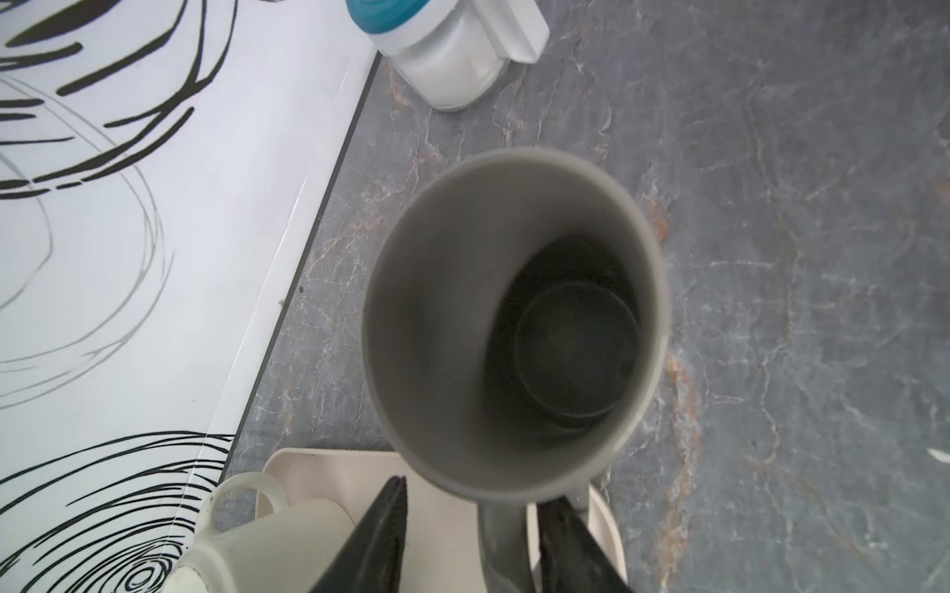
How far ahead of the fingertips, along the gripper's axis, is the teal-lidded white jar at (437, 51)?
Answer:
In the pointing direction, the distance still to close between the jaws and the teal-lidded white jar at (437, 51) is 18.0 centimetres.
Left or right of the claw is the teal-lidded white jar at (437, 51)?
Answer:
The teal-lidded white jar at (437, 51) lies to the gripper's left.
